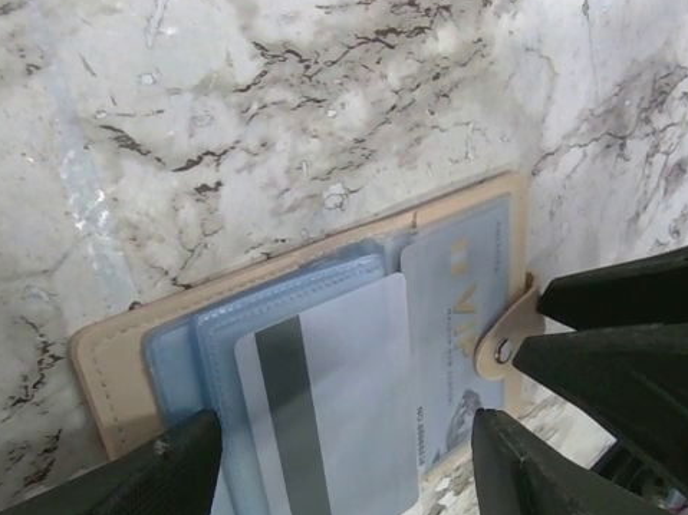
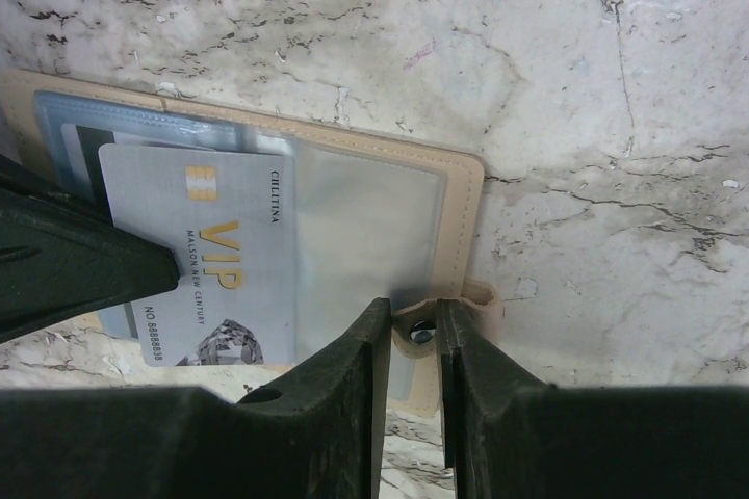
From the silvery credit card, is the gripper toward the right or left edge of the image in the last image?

Right

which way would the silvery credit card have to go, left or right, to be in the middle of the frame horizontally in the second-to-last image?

Left

